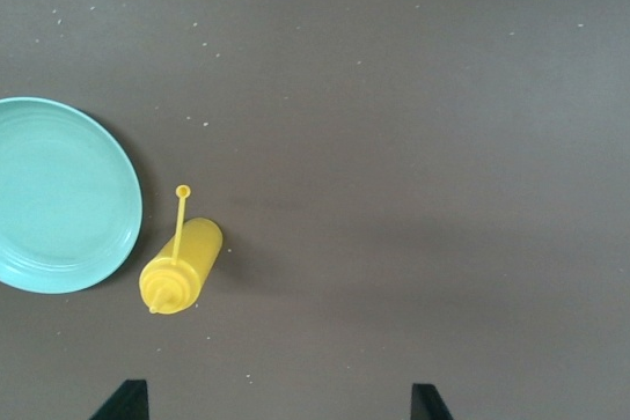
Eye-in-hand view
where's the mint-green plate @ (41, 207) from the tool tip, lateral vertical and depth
27.0cm left / 4.8cm up / 31.0cm forward
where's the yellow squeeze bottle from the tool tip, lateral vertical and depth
9.5cm left / 0.1cm up / 18.1cm forward
